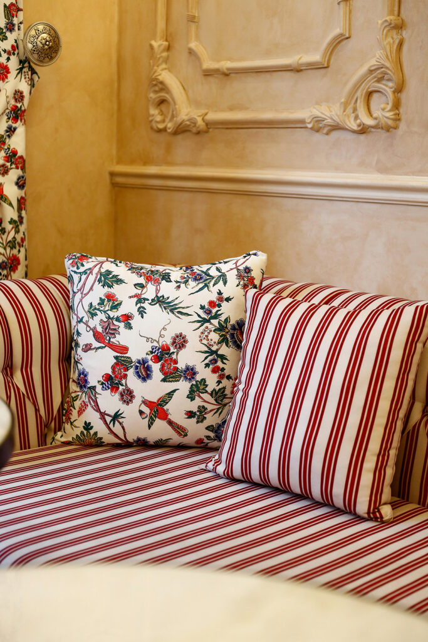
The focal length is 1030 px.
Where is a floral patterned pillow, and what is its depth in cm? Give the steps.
Location: (154, 350)
Edges: (86, 444), (252, 251)
Apparent size = √((252 - 86)² + (444 - 251)²) = 255 px
Real size ≈ 57.0 cm
Distance = focal length · real size / apparent size = 1030 · 57.0 / 255 = 230.2 cm
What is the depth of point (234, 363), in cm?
230.2
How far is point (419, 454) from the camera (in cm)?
213.9
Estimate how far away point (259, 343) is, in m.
2.186
